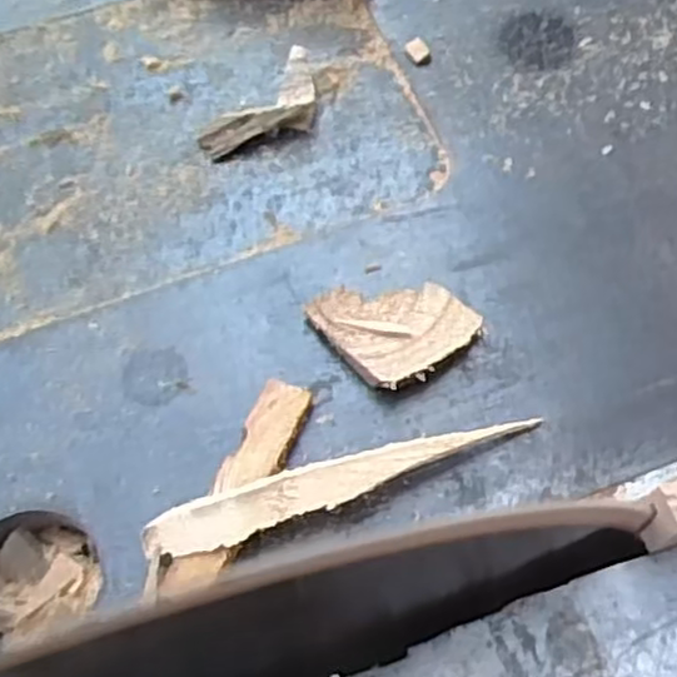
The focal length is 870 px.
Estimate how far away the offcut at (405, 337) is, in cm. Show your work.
Edge pixels: (308, 322), (483, 322)
True size ≈ 6.0 cm
Apparent size = 483 − 308 = 175 px
Depth = focal length × true size / apparent size = 870 × 6.0 / 175 = 29.8 cm
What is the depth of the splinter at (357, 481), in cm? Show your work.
Edge pixels: (145, 548), (540, 418)
True size ≈ 12.8 cm
Apparent size = √((540 − 145)² + (548 − 418)²) = 416 px
Depth = focal length × true size / apparent size = 870 × 12.8 / 416 = 26.8 cm
